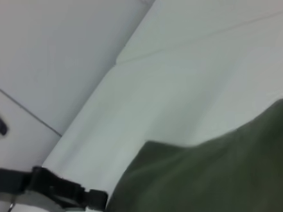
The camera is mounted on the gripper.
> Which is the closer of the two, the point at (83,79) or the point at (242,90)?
The point at (242,90)
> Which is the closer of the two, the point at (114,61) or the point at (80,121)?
The point at (80,121)
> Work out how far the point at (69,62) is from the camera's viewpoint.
89.3 centimeters
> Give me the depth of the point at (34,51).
85.1 centimeters
